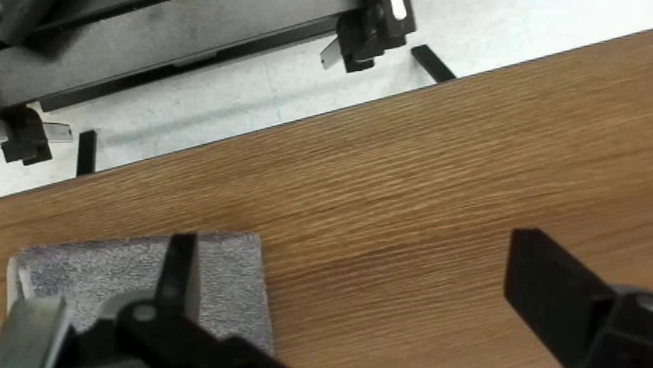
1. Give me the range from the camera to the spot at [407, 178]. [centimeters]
Approximately 40.9 cm.
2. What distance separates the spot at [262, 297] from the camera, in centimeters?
Approximately 38.5 cm.
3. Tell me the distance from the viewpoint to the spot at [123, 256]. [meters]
Approximately 0.369 m.
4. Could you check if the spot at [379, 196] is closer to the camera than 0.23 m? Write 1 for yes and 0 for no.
0
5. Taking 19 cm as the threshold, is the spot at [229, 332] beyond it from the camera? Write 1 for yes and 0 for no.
1
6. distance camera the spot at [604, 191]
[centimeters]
Approximately 42.7 cm.
